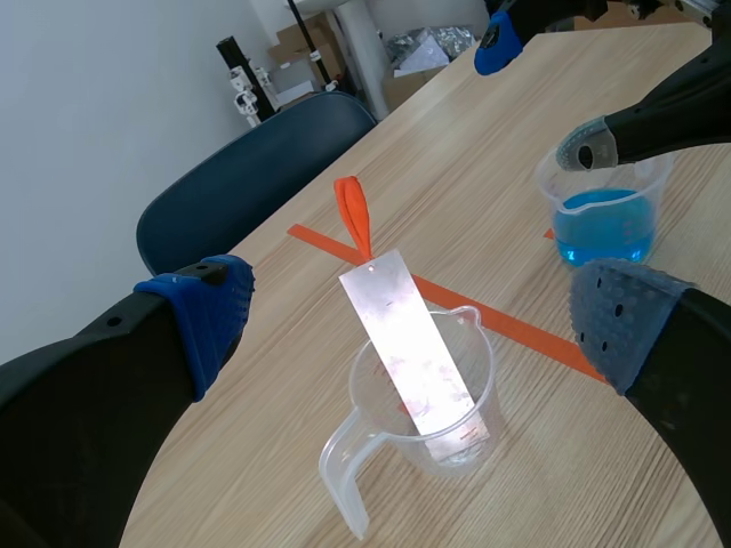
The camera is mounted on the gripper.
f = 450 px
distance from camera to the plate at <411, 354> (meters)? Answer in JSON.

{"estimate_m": 0.301}

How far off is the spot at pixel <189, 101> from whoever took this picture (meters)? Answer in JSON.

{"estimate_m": 1.663}

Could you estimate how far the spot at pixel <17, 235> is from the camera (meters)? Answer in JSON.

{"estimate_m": 1.239}

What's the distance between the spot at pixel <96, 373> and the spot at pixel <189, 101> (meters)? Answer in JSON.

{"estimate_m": 1.846}

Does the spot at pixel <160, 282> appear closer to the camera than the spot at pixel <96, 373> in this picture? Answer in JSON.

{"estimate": false}

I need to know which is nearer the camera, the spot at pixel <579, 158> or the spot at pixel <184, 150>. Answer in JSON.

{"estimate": "spot at pixel <579, 158>"}

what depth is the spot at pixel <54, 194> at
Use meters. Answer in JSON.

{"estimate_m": 1.305}

